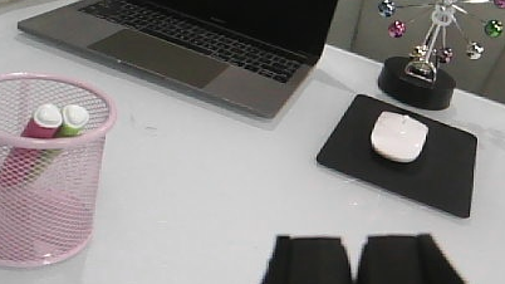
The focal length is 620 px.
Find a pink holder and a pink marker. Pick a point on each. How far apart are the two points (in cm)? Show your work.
Pink holder: at (28, 186), depth ≈ 37.2 cm
Pink marker: at (48, 117), depth ≈ 34.8 cm
Gap across the image ≈ 4.7 cm
Depth gap = 37.2 − 34.8 = 2.4 cm
Total distance = √(gap across the image² + depth gap²) = √(4.7² + 2.4²) = 5.3 cm
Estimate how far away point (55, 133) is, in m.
0.367
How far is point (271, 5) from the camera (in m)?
0.838
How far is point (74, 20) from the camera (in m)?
0.733
